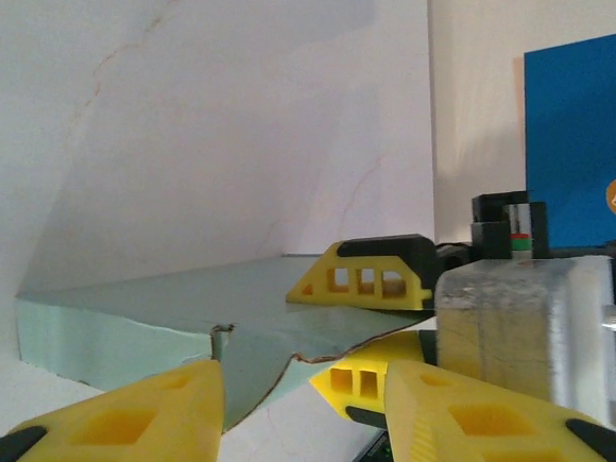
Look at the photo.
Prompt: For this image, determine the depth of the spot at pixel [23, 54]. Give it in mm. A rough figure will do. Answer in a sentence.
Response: In camera coordinates, the spot at pixel [23, 54] has a depth of 186 mm.

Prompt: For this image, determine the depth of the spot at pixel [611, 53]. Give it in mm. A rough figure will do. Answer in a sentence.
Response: In camera coordinates, the spot at pixel [611, 53] has a depth of 589 mm.

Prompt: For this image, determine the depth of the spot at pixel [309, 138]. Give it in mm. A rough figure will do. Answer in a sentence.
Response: In camera coordinates, the spot at pixel [309, 138] has a depth of 380 mm.

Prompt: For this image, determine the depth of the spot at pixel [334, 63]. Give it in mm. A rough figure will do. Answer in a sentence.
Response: In camera coordinates, the spot at pixel [334, 63] has a depth of 415 mm.

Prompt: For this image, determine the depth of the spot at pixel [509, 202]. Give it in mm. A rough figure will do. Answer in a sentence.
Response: In camera coordinates, the spot at pixel [509, 202] has a depth of 159 mm.

